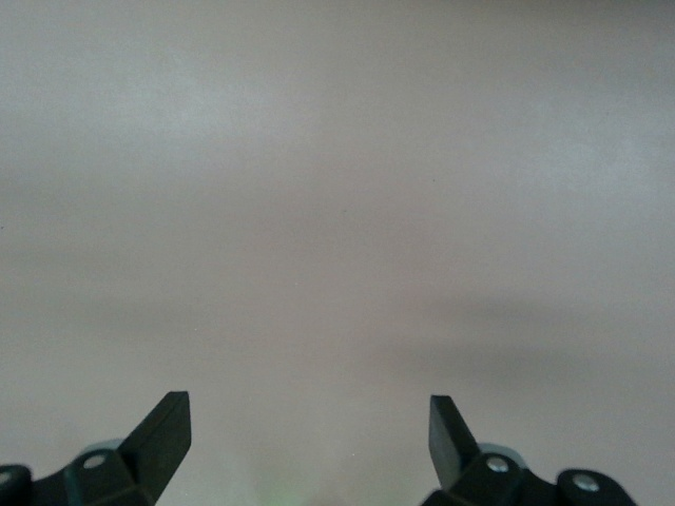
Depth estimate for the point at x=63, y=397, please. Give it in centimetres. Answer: 63.2 cm
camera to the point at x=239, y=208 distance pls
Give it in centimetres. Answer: 57.3 cm
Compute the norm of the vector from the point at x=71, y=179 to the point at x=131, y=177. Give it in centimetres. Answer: 8.7 cm
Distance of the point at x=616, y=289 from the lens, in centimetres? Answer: 58.0 cm
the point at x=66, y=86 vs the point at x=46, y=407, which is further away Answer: the point at x=46, y=407
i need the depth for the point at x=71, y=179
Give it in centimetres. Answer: 57.0 cm
